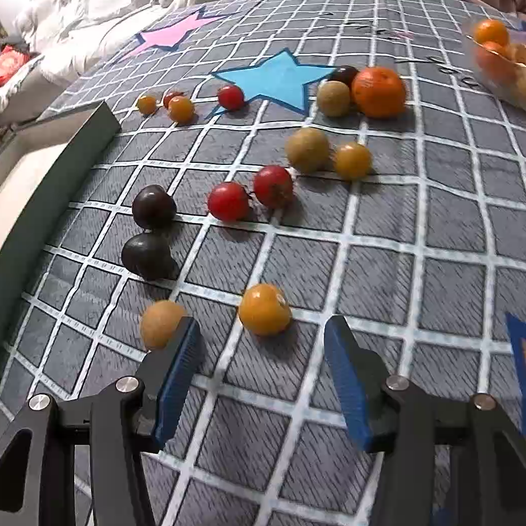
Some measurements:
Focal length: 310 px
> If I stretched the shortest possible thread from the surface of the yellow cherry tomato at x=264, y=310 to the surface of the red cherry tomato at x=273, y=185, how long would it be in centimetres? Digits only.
5.0
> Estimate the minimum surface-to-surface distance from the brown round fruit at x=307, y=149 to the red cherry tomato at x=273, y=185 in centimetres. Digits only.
1.3
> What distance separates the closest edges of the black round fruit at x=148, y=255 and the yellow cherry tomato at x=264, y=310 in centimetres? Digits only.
5.2
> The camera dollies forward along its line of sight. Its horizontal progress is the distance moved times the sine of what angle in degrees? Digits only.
31
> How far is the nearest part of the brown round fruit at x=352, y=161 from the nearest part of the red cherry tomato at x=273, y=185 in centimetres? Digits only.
2.7
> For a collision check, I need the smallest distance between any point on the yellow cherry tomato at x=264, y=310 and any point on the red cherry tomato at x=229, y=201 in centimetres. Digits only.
4.8
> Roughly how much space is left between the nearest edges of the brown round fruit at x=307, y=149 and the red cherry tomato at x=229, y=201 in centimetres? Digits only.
3.2
